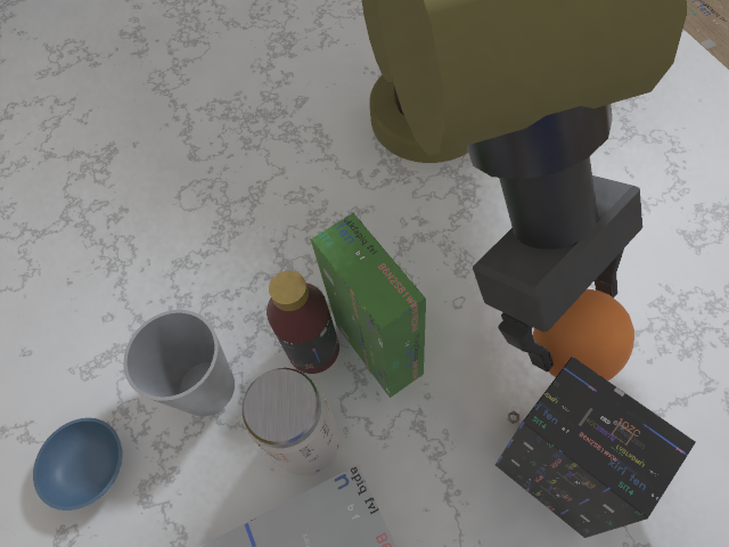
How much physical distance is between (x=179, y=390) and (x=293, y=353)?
12.9 cm

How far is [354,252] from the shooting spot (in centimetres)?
44.2

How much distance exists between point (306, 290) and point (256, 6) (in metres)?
0.547

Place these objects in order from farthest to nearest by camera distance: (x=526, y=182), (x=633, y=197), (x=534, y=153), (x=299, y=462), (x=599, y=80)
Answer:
(x=299, y=462)
(x=633, y=197)
(x=526, y=182)
(x=534, y=153)
(x=599, y=80)

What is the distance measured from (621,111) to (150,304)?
0.580 meters

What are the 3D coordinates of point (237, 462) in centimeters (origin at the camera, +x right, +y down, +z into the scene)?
(-11.6, 17.3, 54.3)

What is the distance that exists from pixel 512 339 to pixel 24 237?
56.7 cm

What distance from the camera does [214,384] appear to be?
507 millimetres

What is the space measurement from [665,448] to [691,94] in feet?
1.650

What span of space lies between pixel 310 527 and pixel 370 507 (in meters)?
0.051

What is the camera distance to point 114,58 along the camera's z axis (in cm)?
81.1

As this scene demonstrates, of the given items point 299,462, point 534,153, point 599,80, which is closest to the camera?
point 599,80

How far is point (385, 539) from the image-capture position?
1.544 feet

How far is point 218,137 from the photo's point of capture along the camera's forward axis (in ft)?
2.395

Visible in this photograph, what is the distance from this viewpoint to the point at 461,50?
0.260 metres

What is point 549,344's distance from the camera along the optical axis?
45.2 centimetres

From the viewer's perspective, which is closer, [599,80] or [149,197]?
[599,80]

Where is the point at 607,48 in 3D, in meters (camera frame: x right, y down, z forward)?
(0.112, -0.104, 0.273)

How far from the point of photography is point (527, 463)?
17.65 inches

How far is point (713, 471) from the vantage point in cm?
50.9

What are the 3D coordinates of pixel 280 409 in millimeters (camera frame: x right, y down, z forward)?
(-62, 101, 439)
